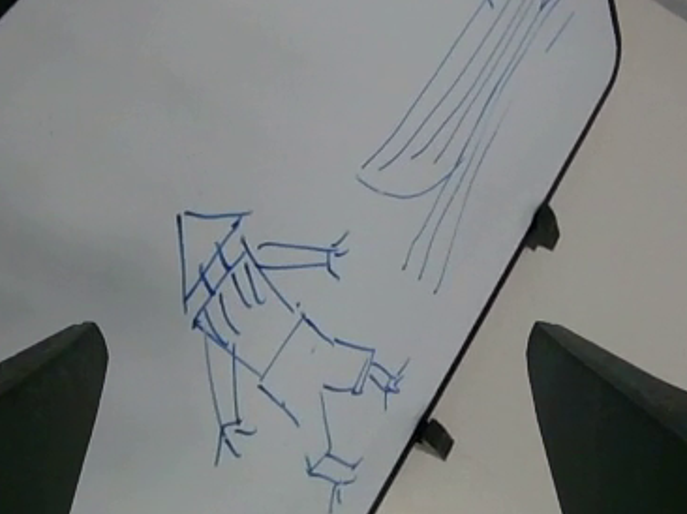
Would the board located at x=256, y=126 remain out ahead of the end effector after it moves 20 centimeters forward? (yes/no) No.
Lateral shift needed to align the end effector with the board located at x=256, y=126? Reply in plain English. The left/right displacement of the board located at x=256, y=126 relative to the tool tip is 0.022 meters left.
